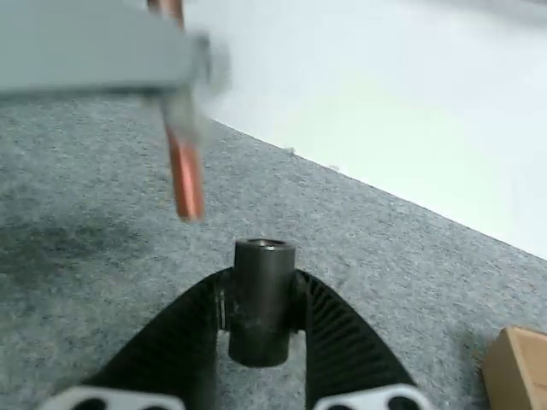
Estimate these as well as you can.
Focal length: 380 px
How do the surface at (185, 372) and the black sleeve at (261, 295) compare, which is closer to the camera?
The surface at (185, 372)

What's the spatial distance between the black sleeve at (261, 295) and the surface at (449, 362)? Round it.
~21 centimeters

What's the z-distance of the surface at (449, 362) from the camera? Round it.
~26 centimeters

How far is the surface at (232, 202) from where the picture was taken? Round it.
~38 centimeters

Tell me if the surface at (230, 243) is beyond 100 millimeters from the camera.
Yes

